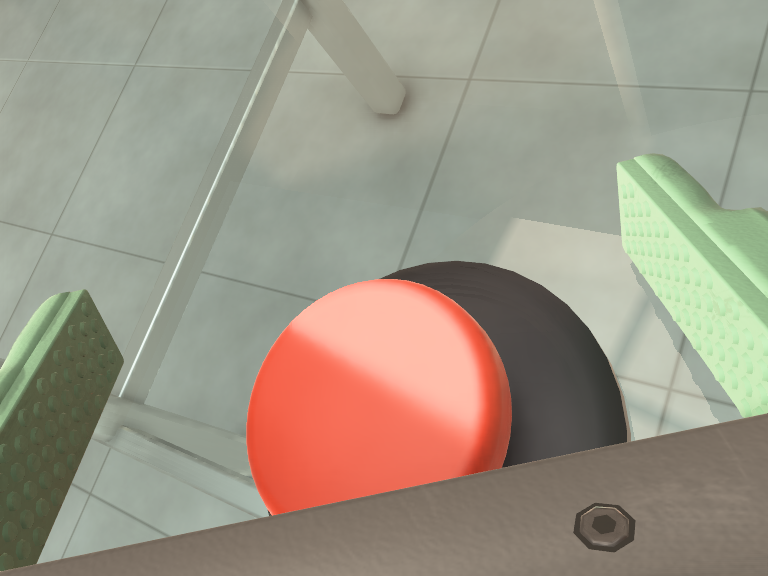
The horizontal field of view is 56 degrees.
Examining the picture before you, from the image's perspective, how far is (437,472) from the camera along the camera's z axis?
119 millimetres

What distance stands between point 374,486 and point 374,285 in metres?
0.038

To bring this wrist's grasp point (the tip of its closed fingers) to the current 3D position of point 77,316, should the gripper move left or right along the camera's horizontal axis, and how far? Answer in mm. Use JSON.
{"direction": "left", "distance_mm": 56}

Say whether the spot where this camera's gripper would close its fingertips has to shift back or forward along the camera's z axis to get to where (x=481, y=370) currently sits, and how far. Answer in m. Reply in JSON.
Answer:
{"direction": "back", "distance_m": 0.030}

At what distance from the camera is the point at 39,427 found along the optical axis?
0.124m

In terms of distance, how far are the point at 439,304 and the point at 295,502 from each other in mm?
44

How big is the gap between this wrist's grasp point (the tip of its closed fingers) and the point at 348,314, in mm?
17

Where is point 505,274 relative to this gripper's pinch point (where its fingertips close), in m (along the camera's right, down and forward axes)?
(0.033, 0.001, 0.009)

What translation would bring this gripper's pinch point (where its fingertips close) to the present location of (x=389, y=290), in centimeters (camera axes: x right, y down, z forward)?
(0.7, 0.5, -1.6)

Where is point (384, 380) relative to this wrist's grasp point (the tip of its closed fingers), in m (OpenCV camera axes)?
(0.006, 0.021, -0.023)

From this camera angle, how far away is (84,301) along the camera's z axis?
15.0cm

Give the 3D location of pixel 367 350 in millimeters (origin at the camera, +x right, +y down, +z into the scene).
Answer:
(-3, 12, 133)

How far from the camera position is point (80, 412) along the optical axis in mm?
137

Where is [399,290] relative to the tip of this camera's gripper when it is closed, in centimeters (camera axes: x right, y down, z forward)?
(0.9, 0.5, -1.7)

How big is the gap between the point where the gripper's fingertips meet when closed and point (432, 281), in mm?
22

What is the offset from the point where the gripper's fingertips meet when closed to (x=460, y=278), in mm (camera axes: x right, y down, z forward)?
(23, 2, 10)

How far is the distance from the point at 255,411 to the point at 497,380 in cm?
4.8

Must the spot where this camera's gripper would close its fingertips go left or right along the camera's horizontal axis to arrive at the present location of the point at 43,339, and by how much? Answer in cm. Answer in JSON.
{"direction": "left", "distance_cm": 5.8}
